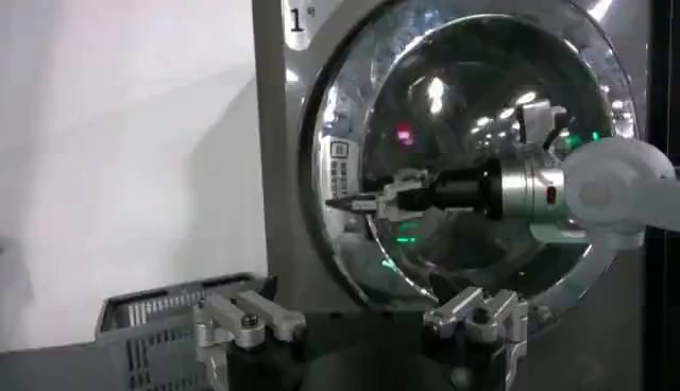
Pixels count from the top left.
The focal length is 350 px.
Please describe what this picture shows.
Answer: A robotic arm with a gripper extends in front of a large, round, glossy machine door, with a grey plastic basket at the lower left and another gripper's metallic fingers along the bottom edge.
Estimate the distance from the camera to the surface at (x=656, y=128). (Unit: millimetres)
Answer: 614
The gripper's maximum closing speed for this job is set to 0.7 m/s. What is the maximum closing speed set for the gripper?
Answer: 0.7 m/s
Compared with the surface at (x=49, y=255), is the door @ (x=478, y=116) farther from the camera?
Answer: no
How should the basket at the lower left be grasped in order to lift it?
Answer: Grip it firmly by the rim.
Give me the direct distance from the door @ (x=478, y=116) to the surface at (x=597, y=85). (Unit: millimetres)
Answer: 186
